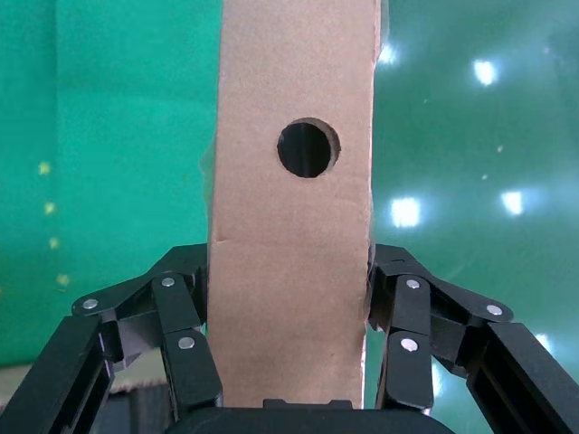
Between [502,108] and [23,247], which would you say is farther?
[502,108]

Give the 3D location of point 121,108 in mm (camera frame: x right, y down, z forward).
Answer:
(-244, -157, 558)

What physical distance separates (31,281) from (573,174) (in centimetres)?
104.0

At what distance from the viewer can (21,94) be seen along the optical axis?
1.670ft

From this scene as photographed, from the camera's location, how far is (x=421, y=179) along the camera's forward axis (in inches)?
29.10

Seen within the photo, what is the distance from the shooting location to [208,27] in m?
0.64

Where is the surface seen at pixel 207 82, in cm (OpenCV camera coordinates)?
(-13.0, -21.2, 61.7)

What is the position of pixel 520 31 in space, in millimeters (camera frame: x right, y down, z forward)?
(507, -409, 899)

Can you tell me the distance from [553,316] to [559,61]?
0.57 meters

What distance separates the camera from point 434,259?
0.72 metres

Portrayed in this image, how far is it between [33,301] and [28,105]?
0.861 ft

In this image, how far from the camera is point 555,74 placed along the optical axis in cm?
91.7

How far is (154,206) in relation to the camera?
1.820 feet

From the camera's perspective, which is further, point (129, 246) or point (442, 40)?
point (442, 40)

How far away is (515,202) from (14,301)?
2.878 ft

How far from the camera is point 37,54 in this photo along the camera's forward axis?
0.52 metres

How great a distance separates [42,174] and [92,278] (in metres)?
0.15

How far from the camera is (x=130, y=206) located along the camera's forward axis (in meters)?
0.54

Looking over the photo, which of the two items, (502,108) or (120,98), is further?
(502,108)

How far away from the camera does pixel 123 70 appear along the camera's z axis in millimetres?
567

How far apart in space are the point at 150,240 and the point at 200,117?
7.99 inches
